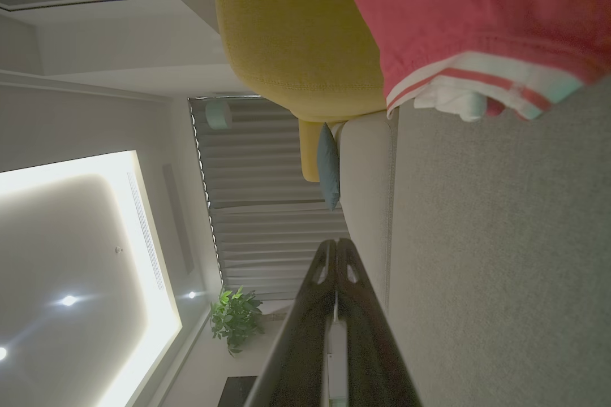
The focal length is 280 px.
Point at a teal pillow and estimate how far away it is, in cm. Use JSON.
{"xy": [327, 154], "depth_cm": 177.6}
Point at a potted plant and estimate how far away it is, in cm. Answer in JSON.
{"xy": [234, 311], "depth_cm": 352.6}
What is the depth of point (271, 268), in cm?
430.5
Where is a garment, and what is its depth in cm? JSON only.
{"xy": [513, 51], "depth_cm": 9.6}
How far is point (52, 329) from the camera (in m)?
2.044
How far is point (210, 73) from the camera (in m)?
1.918
